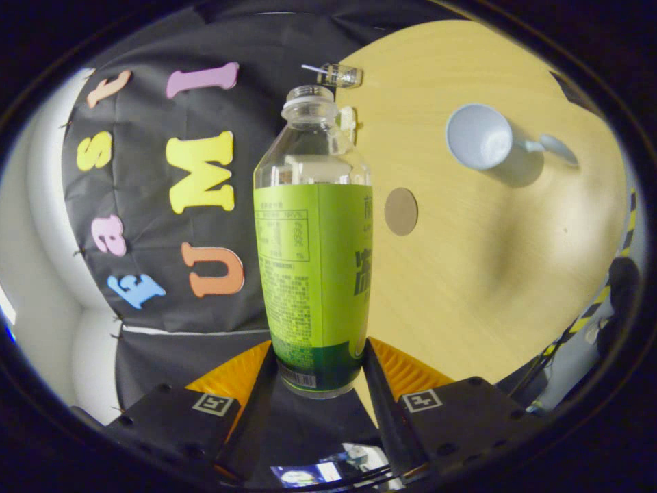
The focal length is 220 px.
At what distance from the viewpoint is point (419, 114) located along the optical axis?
0.32m

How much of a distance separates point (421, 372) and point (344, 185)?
11.2 cm

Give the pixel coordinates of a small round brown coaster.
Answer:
[401,211]

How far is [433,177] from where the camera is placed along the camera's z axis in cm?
33.0

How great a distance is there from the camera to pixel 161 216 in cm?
73.7

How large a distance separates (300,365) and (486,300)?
0.902 feet

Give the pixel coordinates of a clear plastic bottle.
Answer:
(315,233)

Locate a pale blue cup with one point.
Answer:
(482, 137)

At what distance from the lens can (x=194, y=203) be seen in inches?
29.81

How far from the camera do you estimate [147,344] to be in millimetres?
760

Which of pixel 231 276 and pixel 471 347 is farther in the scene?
pixel 231 276

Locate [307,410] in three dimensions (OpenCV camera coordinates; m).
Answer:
(-0.073, 0.728, 0.616)

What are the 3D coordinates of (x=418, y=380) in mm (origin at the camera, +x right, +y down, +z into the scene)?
(46, 76, 83)

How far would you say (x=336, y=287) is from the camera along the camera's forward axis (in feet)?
0.31

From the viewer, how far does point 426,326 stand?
0.36 meters

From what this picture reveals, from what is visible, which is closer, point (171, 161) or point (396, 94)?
point (396, 94)

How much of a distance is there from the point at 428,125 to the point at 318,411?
41.18 inches

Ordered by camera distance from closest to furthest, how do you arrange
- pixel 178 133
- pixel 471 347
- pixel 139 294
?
pixel 471 347 < pixel 178 133 < pixel 139 294

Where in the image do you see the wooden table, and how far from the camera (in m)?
(493, 274), 0.235 m

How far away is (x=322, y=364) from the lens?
0.10m

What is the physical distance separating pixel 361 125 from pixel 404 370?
0.63 metres
